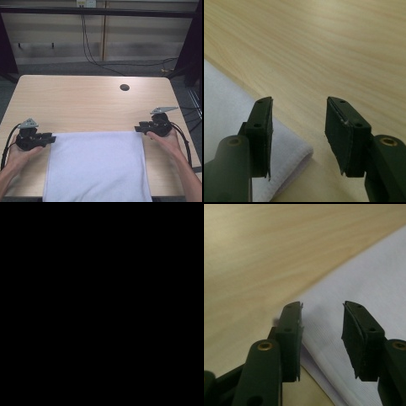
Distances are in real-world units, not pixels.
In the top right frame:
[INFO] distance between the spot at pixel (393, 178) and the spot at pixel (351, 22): 18 cm
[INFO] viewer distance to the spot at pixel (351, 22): 20 cm
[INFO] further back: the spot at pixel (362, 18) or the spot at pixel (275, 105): The spot at pixel (362, 18)
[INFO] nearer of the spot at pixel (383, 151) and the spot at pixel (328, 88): The spot at pixel (383, 151)
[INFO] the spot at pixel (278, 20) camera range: 22 cm
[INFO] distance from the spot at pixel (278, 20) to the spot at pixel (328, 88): 11 cm
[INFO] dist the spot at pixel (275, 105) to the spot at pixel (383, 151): 11 cm
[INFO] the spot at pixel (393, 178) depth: 5 cm
